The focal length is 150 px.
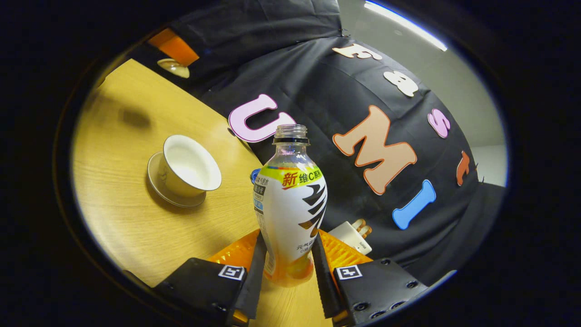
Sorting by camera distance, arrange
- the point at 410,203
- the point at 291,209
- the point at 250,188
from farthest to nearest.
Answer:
the point at 410,203 → the point at 250,188 → the point at 291,209

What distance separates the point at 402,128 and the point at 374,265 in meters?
0.747

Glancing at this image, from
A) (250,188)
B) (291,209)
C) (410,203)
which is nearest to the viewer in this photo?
(291,209)

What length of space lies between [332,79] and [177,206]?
82.8 cm

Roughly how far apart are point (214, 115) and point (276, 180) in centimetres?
76.1

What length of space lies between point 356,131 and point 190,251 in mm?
694

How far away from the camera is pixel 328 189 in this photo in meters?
0.600

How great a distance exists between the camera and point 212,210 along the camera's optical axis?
0.166m

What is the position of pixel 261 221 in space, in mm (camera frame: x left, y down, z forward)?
(22, 45, 99)

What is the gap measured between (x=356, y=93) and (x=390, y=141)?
32.0cm

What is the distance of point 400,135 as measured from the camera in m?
0.539

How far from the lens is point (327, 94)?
2.034 feet

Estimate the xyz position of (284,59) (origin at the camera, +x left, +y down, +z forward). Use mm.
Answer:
(38, -727, 638)

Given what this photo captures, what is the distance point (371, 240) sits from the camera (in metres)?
0.501

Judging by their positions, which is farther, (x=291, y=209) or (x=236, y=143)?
(x=236, y=143)

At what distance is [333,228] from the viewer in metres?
0.560

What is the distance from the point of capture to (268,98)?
0.672m

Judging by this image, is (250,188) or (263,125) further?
(263,125)

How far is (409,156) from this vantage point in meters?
0.511

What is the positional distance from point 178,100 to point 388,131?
917mm

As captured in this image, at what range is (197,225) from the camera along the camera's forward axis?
4.68 inches

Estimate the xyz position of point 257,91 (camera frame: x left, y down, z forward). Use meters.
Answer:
(0.182, -0.465, 0.676)

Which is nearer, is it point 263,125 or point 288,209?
point 288,209
